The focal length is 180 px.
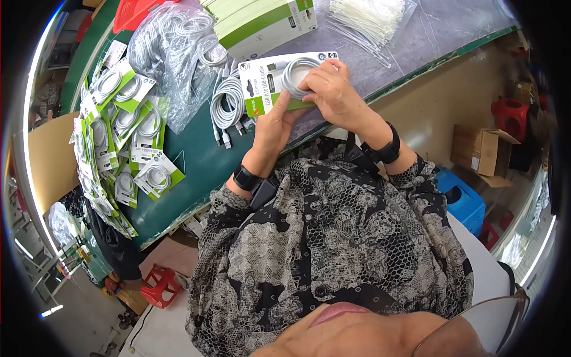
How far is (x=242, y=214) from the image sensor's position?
0.353 m

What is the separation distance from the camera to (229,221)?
0.339m

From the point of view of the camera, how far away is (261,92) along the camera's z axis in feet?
0.937

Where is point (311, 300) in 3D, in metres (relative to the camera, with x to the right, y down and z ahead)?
(0.028, 0.130, 0.154)

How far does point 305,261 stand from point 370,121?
21.5 centimetres

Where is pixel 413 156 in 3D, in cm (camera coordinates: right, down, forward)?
(23.2, -3.2, 26.6)

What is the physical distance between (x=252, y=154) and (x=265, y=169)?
4.1 centimetres

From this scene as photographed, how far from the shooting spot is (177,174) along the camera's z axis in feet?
1.377

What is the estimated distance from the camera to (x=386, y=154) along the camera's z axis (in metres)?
0.267

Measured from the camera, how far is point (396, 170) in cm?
28.3

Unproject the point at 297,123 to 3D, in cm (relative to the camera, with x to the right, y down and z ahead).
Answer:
(2.8, -10.3, 36.0)

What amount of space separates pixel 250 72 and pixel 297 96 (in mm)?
91

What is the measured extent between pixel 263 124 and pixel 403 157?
0.806ft

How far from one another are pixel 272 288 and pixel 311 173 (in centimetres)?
19.6

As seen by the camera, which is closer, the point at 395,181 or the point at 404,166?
the point at 404,166

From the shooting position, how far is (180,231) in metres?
0.959

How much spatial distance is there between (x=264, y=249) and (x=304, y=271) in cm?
5.8

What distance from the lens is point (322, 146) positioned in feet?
1.396

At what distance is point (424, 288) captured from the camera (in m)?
0.125
